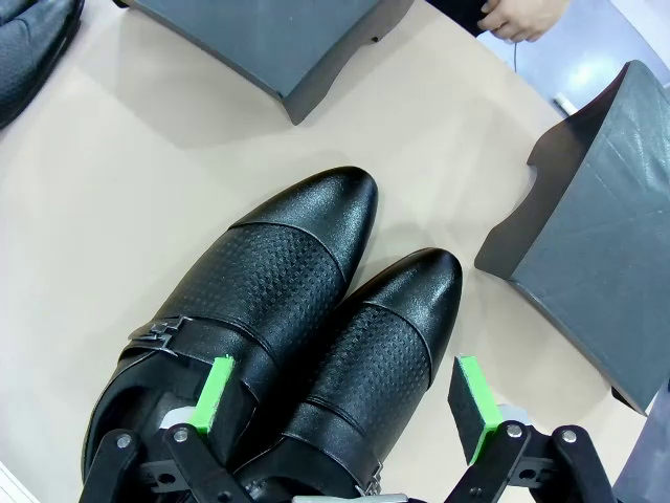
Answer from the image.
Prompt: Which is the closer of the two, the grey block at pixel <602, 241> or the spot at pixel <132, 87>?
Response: It looks like the grey block at pixel <602, 241> is nearer.

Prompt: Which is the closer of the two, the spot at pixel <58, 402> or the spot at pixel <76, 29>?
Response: It looks like the spot at pixel <58, 402> is nearer.

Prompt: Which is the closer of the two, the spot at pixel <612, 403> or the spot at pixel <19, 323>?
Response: It looks like the spot at pixel <19, 323> is nearer.

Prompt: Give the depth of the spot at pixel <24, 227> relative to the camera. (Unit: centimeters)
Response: Estimated at 23.0 centimetres.

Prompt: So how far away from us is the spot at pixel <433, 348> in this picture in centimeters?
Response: About 22.9 centimetres.

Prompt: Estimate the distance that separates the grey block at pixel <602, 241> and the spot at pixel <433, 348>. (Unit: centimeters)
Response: Close to 14.6 centimetres.

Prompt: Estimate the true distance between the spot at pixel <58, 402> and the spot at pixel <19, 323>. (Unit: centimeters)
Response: Around 7.0 centimetres.

